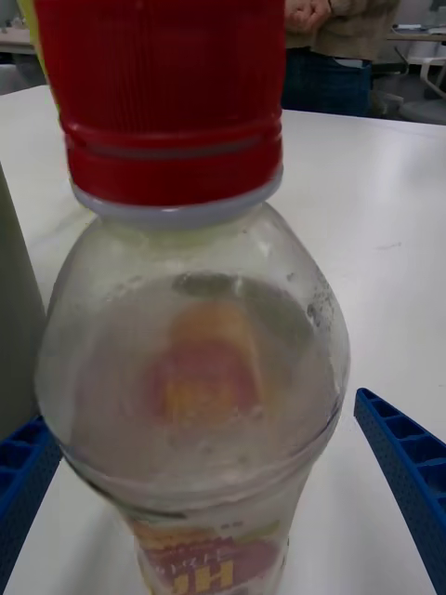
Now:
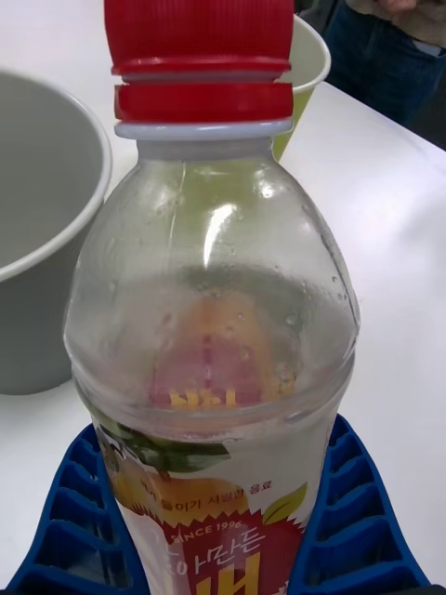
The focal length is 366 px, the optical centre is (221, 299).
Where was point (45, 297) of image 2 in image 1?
out of view
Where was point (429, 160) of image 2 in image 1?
[392, 127]
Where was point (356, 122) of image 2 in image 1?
[303, 120]
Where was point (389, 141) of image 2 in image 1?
[344, 125]
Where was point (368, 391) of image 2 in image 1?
out of view
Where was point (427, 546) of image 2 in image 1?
out of view
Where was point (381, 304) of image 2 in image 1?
[429, 239]
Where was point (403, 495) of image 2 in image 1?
out of view
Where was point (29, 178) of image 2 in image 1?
out of view
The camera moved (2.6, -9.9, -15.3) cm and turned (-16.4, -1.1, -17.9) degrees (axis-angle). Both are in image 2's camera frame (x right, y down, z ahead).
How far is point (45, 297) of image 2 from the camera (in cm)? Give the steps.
Match in image 1: out of view, so can't triangulate
Depth ≈ 22.3 cm
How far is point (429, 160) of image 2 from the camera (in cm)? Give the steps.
Match in image 1: (392, 127)
Lens distortion: small
Corrected for the turn = (392, 127) rotated by (16.4, 1.1, 17.9) degrees = (504, 55)
Shift in y = 55 − 160 = -105 px
Pixels from centre = 55 − 299 = -244 px
Depth = (focal length × move down − pixels from centre × move ahead) ÷ shift = (366 × (-9.9) − (-244) × (-15.3)) ÷ (-105) = (-3623.4 − 3733.2) ÷ (-105) = -7356.6 ÷ (-105) = 70.1 cm
